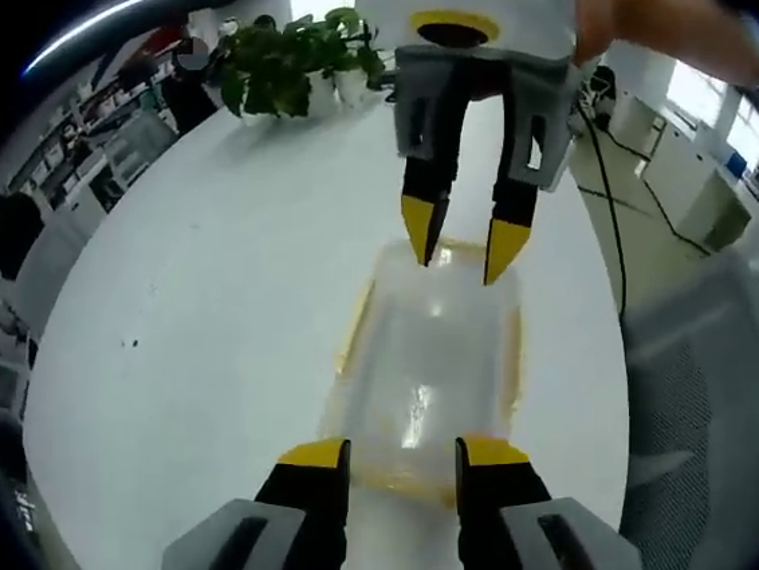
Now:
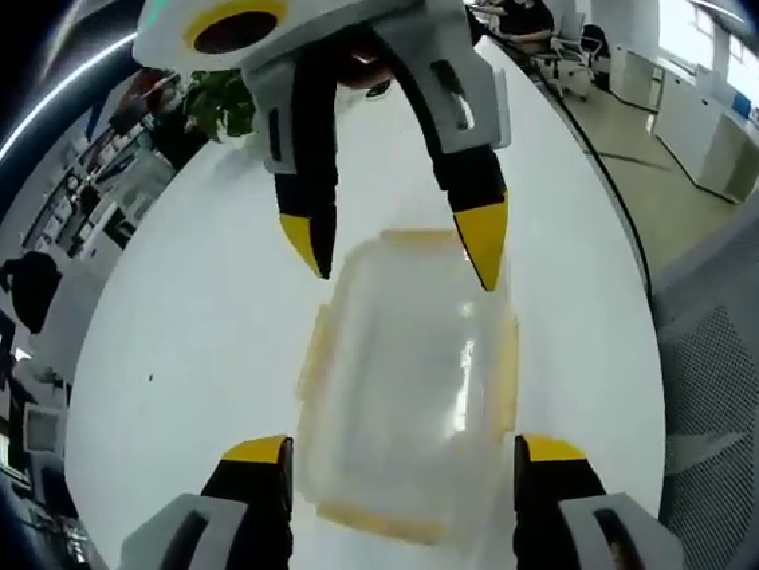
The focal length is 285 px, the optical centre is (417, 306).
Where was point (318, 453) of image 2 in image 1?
[330, 433]
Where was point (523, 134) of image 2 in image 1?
hidden
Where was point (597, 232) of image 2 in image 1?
[586, 266]
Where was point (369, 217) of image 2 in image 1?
[389, 220]
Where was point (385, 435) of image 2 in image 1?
[399, 417]
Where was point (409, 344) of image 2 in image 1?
[425, 338]
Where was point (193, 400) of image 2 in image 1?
[188, 371]
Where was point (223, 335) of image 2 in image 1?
[228, 309]
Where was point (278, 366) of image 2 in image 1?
[291, 346]
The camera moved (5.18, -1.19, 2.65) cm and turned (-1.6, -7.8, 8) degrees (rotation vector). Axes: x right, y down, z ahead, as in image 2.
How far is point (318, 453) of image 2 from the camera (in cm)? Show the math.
In image 1: (330, 433)
Lens distortion: too large to triangulate
Depth by eye ≈ 19.8 cm
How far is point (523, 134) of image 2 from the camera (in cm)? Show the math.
In image 1: hidden, so can't triangulate
Depth by eye ≈ 35.5 cm
